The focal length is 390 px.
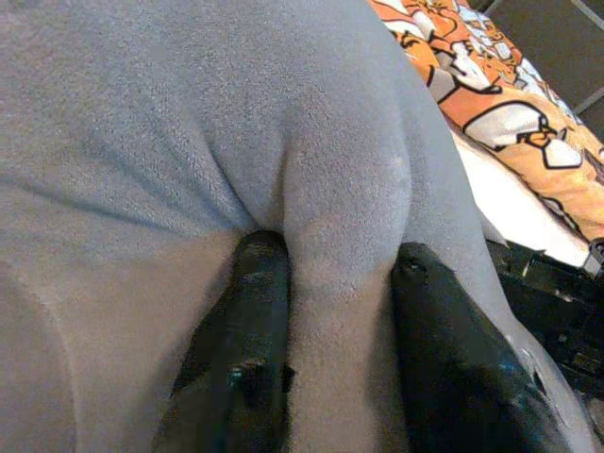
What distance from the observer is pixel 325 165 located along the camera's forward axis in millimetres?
86

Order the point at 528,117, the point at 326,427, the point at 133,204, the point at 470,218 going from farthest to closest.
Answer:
the point at 528,117 > the point at 470,218 > the point at 133,204 > the point at 326,427

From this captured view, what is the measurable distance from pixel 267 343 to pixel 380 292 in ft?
0.093

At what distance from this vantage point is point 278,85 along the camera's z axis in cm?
8.6

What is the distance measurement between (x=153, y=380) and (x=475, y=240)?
3.90 inches

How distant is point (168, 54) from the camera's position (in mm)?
80

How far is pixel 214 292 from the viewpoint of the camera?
0.097 meters

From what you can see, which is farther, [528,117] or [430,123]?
[528,117]

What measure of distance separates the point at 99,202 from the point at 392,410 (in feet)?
0.258

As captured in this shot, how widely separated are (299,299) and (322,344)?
0.011 metres

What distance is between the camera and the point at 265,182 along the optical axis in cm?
9.3

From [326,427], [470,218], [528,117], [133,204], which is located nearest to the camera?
[326,427]

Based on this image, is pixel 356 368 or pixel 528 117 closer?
pixel 356 368

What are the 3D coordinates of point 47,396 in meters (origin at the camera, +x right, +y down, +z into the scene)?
(-0.057, 0.038, 0.085)

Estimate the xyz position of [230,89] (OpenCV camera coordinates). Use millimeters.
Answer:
(-17, -31, 85)

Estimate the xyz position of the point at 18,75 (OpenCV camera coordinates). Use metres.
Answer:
(-0.053, -0.028, 0.071)

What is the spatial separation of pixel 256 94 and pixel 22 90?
45mm

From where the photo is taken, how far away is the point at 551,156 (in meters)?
0.596

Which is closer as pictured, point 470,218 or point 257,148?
point 257,148

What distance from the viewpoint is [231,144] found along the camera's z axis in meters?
0.089

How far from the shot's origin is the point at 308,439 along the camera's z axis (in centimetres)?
6.9

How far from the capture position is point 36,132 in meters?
0.076

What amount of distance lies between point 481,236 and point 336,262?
0.068 metres
